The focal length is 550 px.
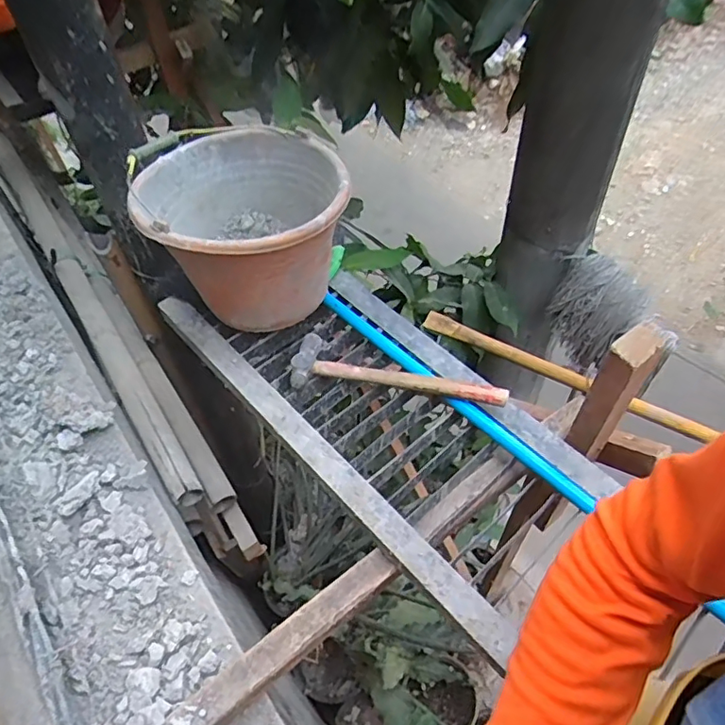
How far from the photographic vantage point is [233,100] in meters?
1.974

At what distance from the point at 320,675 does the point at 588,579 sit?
1.706m

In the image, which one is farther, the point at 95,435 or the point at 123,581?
the point at 95,435

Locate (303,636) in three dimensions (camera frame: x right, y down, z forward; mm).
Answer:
(-66, 312, 617)

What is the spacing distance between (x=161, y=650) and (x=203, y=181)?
0.634m

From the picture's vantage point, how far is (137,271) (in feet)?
3.607

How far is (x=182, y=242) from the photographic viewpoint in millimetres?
654

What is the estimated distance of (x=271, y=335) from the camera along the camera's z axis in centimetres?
84.2

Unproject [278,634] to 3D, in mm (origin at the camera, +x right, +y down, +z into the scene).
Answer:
(-94, 309, 617)

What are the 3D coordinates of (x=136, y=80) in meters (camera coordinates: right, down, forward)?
(-0.883, -1.104, 2.214)

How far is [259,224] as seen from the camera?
86.8 centimetres

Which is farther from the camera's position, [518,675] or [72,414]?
[72,414]

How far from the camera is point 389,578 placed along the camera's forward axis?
65.1 centimetres

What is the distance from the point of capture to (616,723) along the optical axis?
371mm

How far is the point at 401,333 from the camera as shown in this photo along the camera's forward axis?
835 mm

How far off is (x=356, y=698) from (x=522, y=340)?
4.291 ft

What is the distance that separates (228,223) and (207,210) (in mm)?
36

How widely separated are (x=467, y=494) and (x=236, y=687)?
1.153ft

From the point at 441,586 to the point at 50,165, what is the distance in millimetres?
1986

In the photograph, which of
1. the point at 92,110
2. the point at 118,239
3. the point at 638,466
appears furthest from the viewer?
the point at 118,239

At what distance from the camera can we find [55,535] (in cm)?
71.1

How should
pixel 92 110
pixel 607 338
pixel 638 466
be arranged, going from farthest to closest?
pixel 607 338
pixel 92 110
pixel 638 466

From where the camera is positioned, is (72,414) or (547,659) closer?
(547,659)
